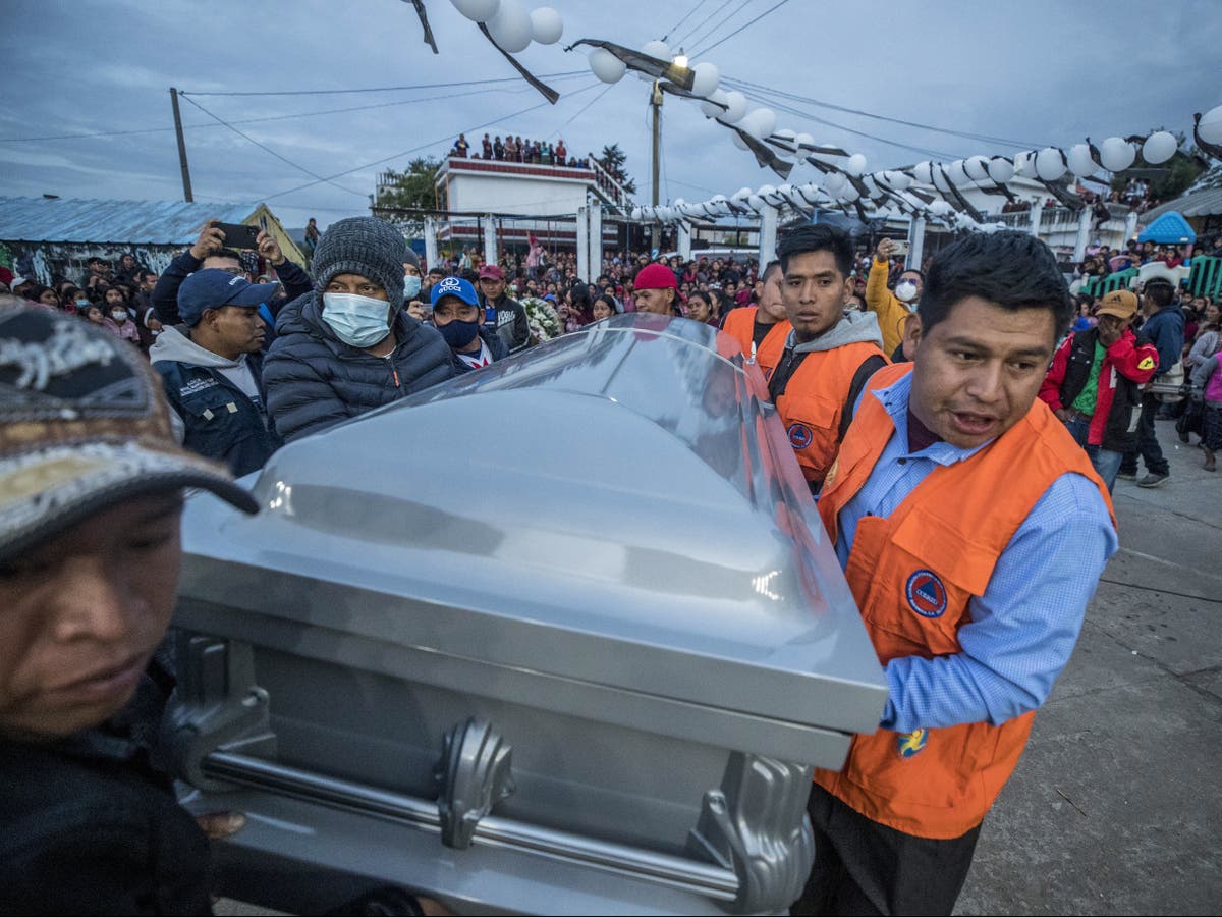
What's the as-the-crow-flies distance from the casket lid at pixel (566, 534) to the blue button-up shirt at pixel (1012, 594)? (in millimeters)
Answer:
The vector from the casket lid at pixel (566, 534) to the blue button-up shirt at pixel (1012, 594) has a length of 547 mm.
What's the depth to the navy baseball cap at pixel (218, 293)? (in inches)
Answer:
The range from the camera to the navy baseball cap at pixel (218, 293) is 74.9 in.
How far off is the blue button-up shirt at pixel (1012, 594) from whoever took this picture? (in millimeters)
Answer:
Relative to the camera, the blue button-up shirt at pixel (1012, 594) sits at a depth of 885 mm.
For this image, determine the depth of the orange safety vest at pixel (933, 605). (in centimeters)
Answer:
Looking through the camera, the orange safety vest at pixel (933, 605) is about 94.8 cm away.
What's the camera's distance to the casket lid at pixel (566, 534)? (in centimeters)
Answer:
In camera coordinates, the casket lid at pixel (566, 534) has a depth of 82.8 cm.
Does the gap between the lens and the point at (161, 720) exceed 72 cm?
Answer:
yes
